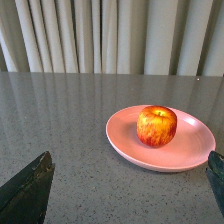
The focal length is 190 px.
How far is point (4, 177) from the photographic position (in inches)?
10.83

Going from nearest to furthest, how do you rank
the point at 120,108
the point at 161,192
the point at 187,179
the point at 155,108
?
1. the point at 161,192
2. the point at 187,179
3. the point at 155,108
4. the point at 120,108

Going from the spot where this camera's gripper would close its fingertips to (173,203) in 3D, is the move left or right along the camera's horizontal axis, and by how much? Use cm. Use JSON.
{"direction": "right", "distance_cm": 7.2}

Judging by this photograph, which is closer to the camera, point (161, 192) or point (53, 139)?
point (161, 192)

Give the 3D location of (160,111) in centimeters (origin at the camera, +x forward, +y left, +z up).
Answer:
(32.6, -8.5, 0.1)

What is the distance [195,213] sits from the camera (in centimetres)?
22.9

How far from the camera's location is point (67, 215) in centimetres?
22.5

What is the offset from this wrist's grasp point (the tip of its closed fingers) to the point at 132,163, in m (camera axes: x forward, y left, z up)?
(0.204, -0.026, -0.061)

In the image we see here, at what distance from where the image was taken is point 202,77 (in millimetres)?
711

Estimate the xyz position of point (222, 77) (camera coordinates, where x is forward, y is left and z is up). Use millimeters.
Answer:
(710, -420, 131)

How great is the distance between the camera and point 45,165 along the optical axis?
0.086 metres

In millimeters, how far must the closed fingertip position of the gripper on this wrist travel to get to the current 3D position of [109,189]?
180

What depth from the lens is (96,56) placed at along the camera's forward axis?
0.701m

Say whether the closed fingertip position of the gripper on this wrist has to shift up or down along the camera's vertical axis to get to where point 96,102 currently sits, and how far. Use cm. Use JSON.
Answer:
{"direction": "up", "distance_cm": 4.9}

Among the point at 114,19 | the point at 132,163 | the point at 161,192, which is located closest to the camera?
the point at 161,192

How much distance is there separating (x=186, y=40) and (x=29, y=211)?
2.402 ft

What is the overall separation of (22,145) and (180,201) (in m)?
0.280

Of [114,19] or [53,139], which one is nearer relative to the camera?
[53,139]

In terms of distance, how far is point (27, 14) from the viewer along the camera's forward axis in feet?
2.047

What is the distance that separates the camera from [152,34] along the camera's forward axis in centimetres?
65.8

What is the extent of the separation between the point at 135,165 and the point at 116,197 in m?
0.066

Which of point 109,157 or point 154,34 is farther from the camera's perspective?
point 154,34

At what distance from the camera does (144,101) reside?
1.700 feet

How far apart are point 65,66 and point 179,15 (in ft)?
1.475

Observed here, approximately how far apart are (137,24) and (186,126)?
1.426 feet

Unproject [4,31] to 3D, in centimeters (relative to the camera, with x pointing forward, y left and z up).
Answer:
(65.4, 38.3, 28.5)

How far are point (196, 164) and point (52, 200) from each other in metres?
0.209
